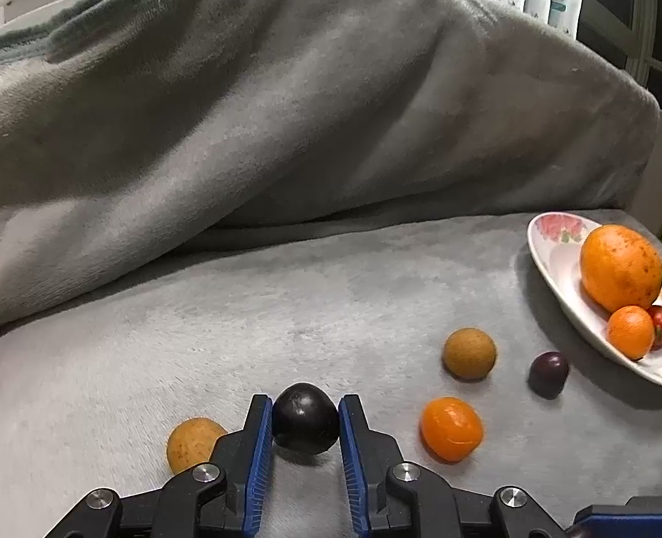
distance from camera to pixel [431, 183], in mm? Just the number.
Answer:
257
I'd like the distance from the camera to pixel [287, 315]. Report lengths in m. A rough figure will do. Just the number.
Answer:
0.19
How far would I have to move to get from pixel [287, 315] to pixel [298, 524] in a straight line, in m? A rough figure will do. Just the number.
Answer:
0.11
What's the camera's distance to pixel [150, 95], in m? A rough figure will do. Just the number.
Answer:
0.15
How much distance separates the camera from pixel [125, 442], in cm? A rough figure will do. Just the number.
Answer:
12
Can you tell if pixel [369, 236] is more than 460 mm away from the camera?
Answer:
no
